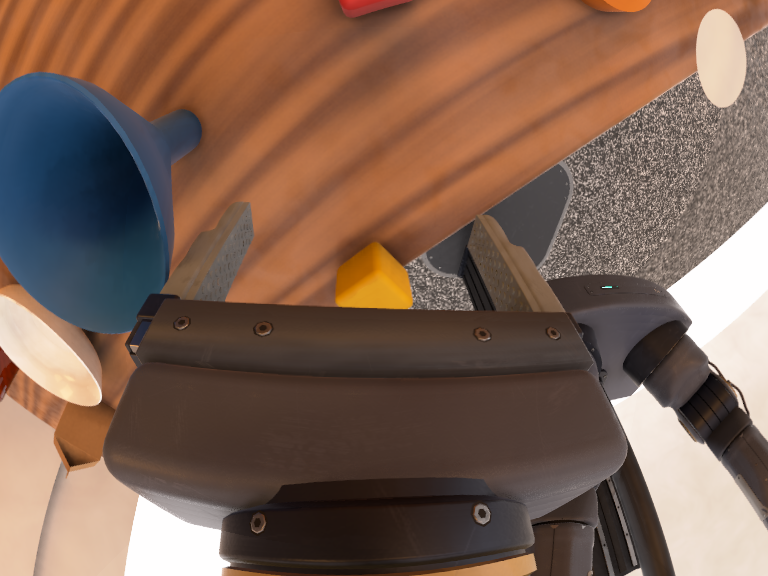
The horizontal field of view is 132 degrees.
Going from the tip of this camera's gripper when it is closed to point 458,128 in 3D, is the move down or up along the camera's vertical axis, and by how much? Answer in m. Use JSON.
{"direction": "up", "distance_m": 0.073}

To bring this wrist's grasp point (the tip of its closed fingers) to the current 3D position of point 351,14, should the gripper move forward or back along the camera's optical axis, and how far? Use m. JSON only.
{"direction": "back", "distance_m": 0.027}

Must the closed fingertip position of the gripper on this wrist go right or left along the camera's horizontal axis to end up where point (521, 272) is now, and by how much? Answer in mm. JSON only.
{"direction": "right", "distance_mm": 63}

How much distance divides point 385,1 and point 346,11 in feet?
0.066

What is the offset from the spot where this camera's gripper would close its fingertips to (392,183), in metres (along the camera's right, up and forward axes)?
(0.016, 0.040, 0.062)

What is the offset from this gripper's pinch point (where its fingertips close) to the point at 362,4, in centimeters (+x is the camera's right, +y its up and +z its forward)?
(0.0, 10.1, -4.4)

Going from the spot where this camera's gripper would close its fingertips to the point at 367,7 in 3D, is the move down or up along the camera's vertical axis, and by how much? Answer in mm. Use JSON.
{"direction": "up", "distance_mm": 107}

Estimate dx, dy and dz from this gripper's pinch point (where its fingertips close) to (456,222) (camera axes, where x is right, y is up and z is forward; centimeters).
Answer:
(6.5, 1.8, 8.5)

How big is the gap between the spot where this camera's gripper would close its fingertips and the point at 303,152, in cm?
8.4

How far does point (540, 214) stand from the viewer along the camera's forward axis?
974 millimetres

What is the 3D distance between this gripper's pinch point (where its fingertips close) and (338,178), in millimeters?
74

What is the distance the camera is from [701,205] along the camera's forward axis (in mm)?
1221

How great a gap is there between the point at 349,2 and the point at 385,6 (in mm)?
36

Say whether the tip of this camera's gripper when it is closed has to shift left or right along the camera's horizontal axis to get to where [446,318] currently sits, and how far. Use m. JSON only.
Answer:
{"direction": "right", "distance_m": 0.025}

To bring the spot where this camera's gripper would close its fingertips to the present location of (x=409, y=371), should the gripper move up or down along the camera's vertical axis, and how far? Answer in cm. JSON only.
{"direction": "down", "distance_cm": 4.9}

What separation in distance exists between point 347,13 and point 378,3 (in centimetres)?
2.0

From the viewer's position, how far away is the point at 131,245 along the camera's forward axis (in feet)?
0.450

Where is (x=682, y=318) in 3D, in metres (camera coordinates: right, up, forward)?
(0.578, -0.059, 0.459)

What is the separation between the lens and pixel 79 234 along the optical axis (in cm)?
12.4

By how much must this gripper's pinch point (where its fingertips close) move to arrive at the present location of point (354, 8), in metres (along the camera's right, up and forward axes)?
(-0.004, 0.100, -0.042)
